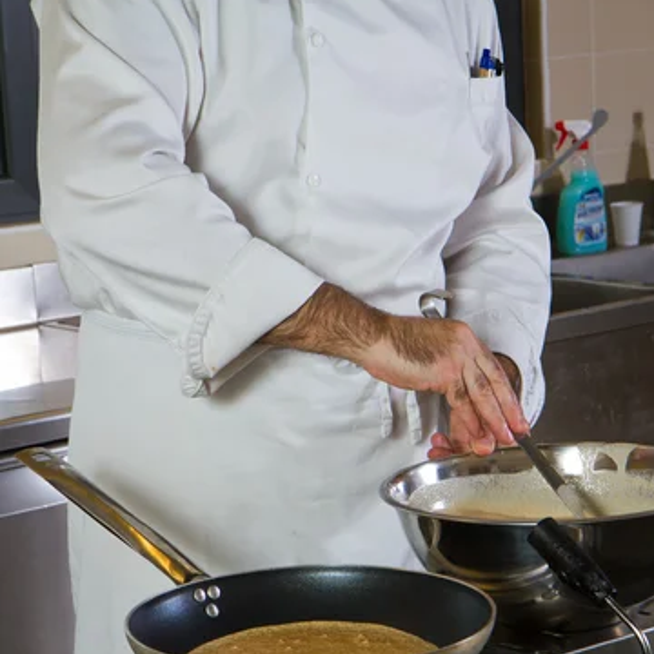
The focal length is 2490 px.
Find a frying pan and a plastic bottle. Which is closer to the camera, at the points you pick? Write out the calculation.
Frying pan: pixel (282, 605), depth ≈ 214.2 cm
Plastic bottle: pixel (580, 198), depth ≈ 443.4 cm
Compare the depths: 214.2 < 443.4
Closer: frying pan
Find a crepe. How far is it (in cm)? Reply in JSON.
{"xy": [311, 645], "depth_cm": 204.1}
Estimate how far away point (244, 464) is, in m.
2.690
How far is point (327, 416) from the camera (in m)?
2.692
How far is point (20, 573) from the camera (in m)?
3.250
